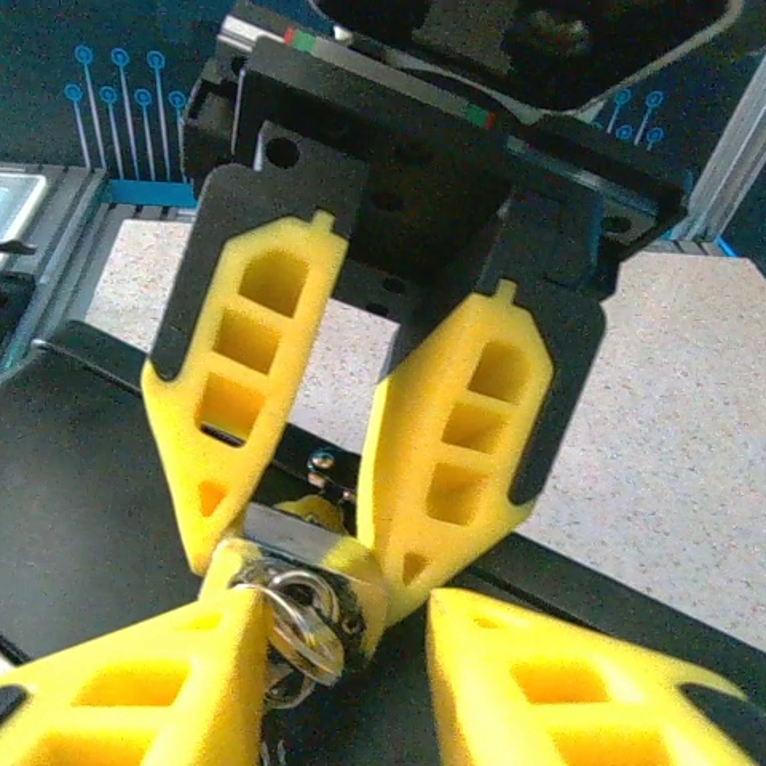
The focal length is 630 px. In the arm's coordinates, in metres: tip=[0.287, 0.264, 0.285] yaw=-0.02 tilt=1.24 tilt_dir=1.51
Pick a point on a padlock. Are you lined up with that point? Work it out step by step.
Padlock: at (300, 538)
Going straight down, the gripper lands at: (342, 638)
Offset right in the picture ≈ -0.007 m
Offset up in the picture ≈ 0.019 m
Picture right, in the arm's axes = (cos(yaw), sin(yaw)) = (cos(-0.02), sin(-0.02)) = (1.000, -0.020)
Picture up, in the arm's axes = (-sin(yaw), cos(yaw)) = (0.020, 1.000)
Move = offset right · picture right + offset up · picture up = -0.007 · (1.000, -0.020) + 0.019 · (0.020, 1.000) = (-0.007, 0.019) m
Target = tip + move = (0.287, 0.264) + (-0.007, 0.019) = (0.280, 0.283) m
Distance to move = √((-0.007)² + 0.019²) = 0.02025 m
Lined up (within 0.02 m)? 0.02025 ≥ 0.02, so no
